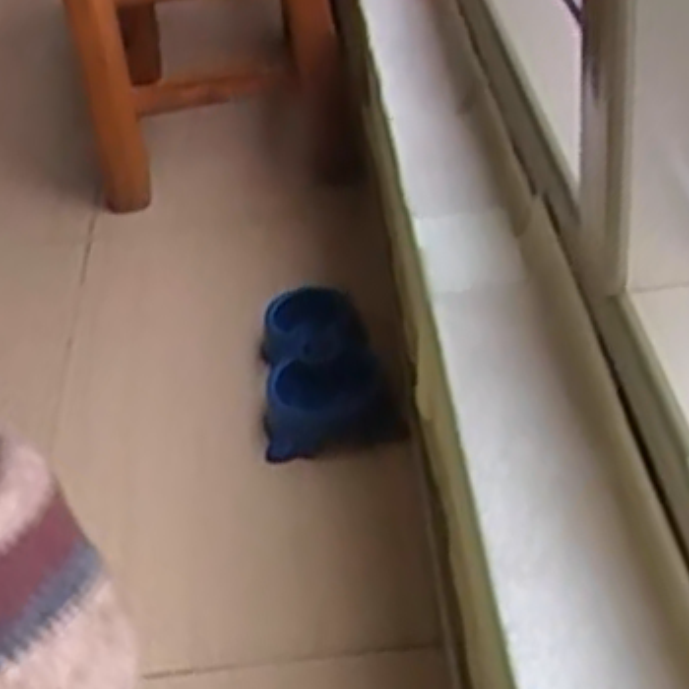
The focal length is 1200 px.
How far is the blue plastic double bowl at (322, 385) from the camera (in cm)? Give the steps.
Opposite edges: (314, 286), (314, 456)
Physical span ≈ 15.5 cm
Span in the image = 456 - 286 = 170 px
Depth = focal length * physical span / span in the image = 1200 * 15.5 / 170 = 109.4 cm
